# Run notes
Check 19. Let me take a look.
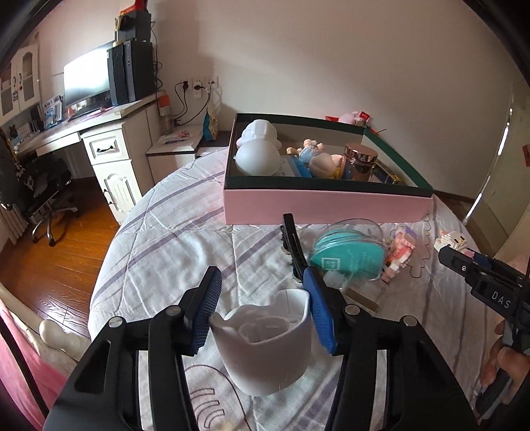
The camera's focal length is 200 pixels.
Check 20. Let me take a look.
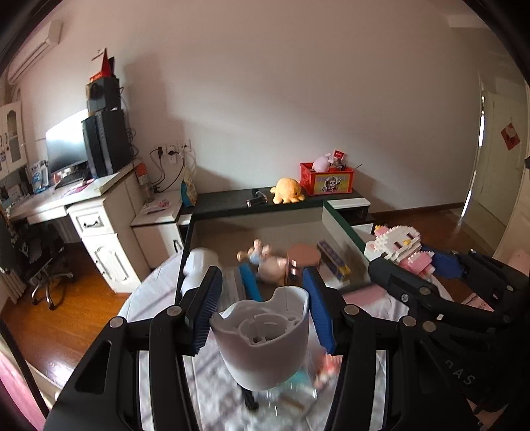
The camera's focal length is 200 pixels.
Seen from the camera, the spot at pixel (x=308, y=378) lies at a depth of 6 inches.
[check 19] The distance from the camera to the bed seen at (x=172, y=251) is 7 inches.
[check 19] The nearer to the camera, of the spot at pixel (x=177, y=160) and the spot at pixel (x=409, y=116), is the spot at pixel (x=177, y=160).
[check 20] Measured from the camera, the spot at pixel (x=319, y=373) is 6 inches away.
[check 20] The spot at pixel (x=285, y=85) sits 42 inches from the camera.
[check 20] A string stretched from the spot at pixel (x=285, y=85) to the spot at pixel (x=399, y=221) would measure 62 inches.
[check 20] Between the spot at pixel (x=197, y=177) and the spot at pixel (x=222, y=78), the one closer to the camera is the spot at pixel (x=222, y=78).
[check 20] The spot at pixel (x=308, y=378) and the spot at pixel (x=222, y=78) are 53 inches apart.
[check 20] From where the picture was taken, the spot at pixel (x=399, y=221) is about 64 inches away.
